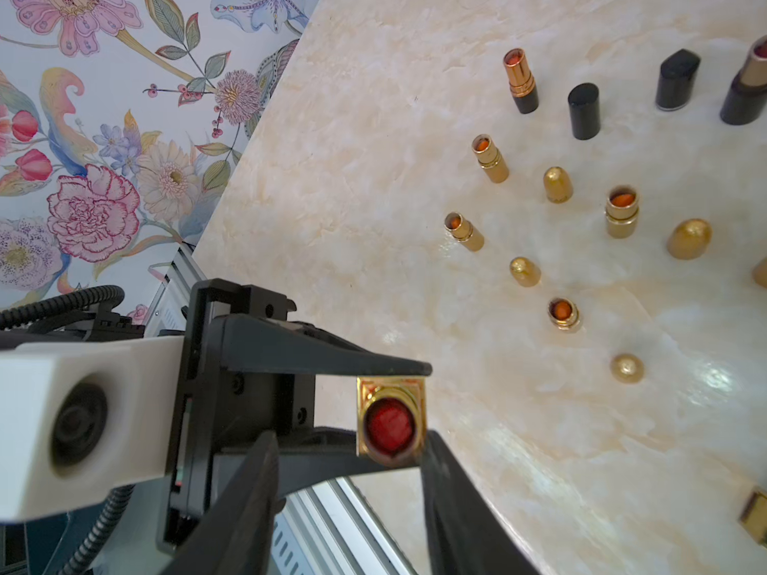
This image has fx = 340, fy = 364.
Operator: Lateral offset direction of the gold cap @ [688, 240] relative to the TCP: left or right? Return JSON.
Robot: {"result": "right"}
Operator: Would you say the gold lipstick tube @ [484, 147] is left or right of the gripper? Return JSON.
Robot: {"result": "right"}
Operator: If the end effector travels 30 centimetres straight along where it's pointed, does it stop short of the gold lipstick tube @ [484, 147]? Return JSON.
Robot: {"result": false}
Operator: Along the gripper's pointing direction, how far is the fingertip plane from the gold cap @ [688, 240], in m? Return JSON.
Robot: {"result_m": 0.139}
